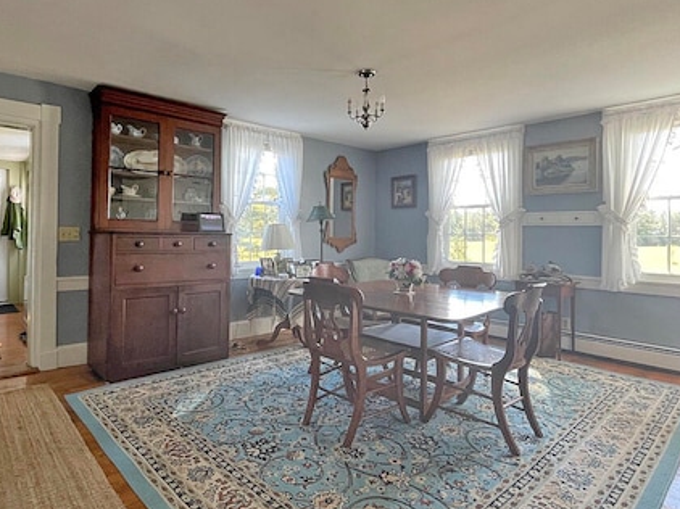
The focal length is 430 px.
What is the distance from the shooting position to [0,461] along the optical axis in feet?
6.27

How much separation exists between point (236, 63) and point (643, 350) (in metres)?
4.19

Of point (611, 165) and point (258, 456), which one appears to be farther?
point (611, 165)

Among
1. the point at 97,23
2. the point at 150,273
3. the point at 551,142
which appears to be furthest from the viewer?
the point at 551,142

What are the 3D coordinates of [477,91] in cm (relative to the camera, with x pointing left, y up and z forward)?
(-107, 134, 366)

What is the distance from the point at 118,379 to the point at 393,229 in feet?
13.0

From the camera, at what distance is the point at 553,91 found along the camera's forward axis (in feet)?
12.2

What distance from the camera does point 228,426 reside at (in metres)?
2.49

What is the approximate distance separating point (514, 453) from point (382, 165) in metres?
4.32

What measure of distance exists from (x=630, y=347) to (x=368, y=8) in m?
3.80

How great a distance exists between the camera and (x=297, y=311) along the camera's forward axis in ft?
14.3

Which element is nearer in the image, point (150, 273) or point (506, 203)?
point (150, 273)

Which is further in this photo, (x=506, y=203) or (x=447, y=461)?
(x=506, y=203)

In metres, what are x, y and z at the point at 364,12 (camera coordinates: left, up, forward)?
(-0.11, 1.27, 2.25)

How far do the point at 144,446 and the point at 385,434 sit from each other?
1.32 m

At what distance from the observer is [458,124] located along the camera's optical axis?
4780mm

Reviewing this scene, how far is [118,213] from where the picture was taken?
11.2ft

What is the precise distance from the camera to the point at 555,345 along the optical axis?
4296 mm

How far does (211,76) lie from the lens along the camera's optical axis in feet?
10.1

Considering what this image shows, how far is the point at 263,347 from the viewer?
4.23m

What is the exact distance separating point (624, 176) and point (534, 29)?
2.27 m

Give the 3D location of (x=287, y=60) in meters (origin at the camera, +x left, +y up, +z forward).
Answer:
(0.37, 1.32, 2.85)

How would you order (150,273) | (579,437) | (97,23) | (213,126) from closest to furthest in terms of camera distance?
(97,23) → (579,437) → (150,273) → (213,126)
